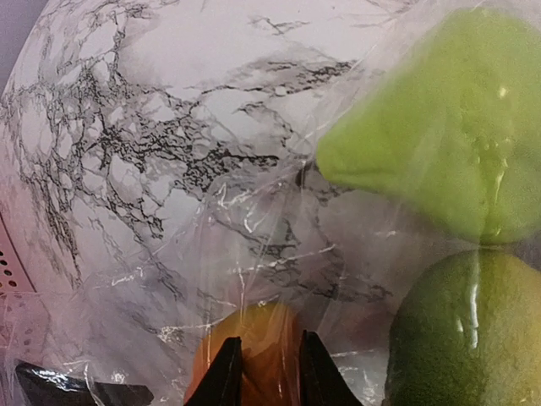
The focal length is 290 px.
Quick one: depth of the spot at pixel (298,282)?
around 12.5 centimeters
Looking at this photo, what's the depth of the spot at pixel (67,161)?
around 19.8 centimeters
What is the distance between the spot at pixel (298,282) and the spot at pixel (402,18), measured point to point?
around 14.0 centimeters
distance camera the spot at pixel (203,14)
around 16.1 centimeters
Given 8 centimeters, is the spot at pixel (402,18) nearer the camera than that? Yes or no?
no
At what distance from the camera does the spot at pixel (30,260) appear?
around 21.3 centimeters
